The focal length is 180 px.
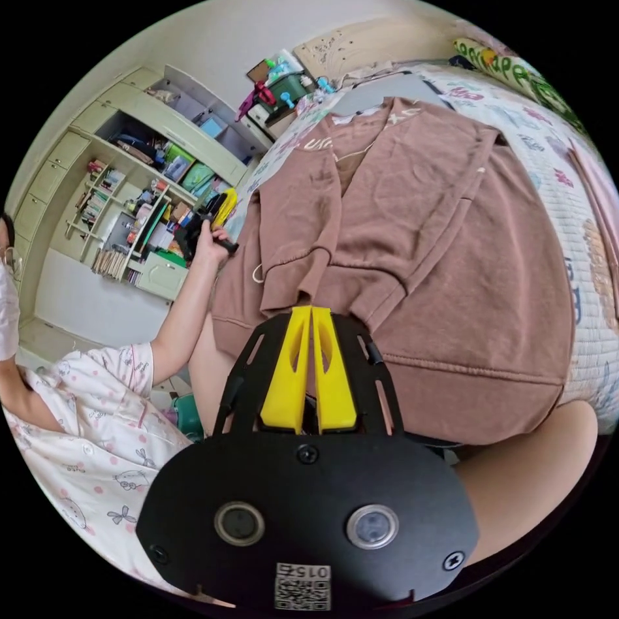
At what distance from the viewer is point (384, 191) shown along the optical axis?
22.6cm

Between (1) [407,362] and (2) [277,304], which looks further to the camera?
(2) [277,304]

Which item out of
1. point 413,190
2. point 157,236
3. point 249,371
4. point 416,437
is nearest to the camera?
point 249,371

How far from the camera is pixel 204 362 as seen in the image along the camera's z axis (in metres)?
0.366

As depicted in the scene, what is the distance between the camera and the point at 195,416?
3.254 ft

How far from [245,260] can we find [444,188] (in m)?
0.394

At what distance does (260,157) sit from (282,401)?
131.30 inches

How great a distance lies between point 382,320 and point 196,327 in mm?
391

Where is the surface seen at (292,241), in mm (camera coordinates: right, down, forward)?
(-30, -119, 310)

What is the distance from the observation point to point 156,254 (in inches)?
65.49

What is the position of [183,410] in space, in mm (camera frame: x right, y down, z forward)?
(-881, 693, 983)

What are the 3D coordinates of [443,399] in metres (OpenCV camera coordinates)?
(0.118, 0.078, 0.124)

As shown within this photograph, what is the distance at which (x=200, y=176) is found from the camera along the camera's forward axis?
5.933 feet

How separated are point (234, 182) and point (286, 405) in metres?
2.985

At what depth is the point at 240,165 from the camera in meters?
2.130

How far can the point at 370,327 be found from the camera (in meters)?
0.163

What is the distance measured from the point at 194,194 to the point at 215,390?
2658mm

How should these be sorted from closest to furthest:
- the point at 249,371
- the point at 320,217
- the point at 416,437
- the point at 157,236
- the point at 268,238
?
the point at 249,371 < the point at 416,437 < the point at 320,217 < the point at 268,238 < the point at 157,236

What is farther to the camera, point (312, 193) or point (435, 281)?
point (312, 193)

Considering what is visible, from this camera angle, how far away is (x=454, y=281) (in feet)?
0.482

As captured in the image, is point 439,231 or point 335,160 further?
point 335,160

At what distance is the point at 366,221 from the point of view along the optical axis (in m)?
0.229

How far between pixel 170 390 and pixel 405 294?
2426 mm
